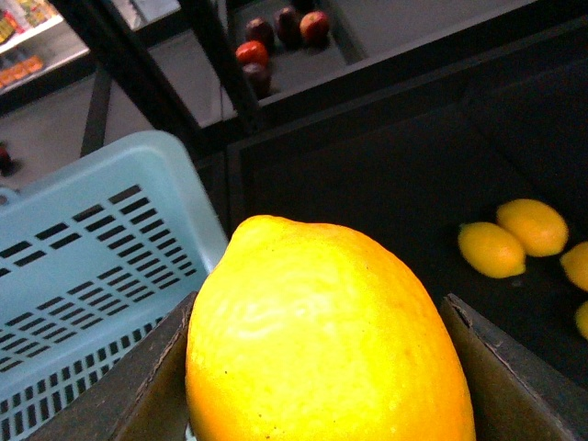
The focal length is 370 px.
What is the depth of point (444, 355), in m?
0.07
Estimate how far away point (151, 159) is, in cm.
26.4
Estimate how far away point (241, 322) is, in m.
0.07
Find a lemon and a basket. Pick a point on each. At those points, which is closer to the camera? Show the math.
Lemon: at (494, 253), depth ~ 46.5 cm
Basket: at (115, 236), depth ~ 30.9 cm
Depths: 30.9 < 46.5
Closer: basket
